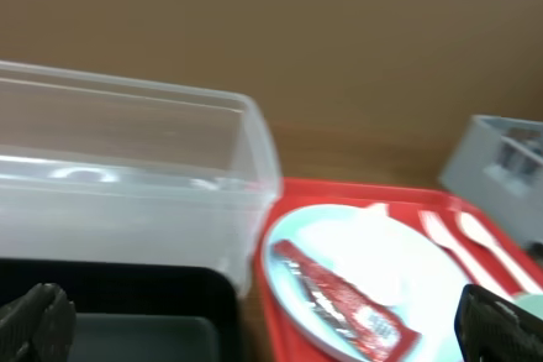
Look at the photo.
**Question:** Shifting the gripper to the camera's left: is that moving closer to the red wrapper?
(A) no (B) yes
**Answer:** A

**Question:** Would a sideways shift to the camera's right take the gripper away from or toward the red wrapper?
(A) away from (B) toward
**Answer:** B

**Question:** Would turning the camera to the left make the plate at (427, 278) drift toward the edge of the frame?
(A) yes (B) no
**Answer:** A

